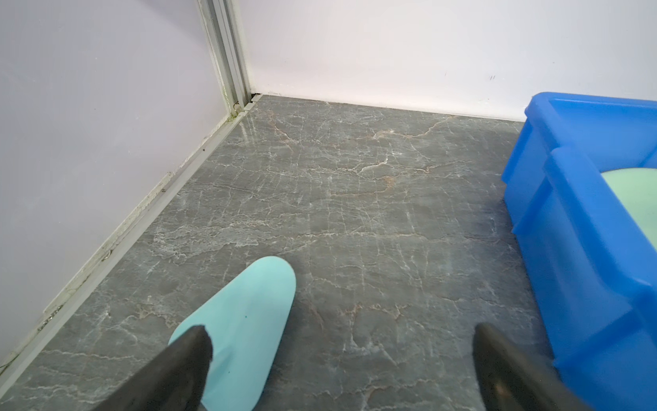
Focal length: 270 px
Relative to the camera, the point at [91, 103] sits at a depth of 25.9 centimetres.
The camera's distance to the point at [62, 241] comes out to 25.6 centimetres.
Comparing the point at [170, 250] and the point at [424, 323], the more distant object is the point at [170, 250].
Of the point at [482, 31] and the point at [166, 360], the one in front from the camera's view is the point at [166, 360].
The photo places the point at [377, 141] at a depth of 34.2 centimetres.
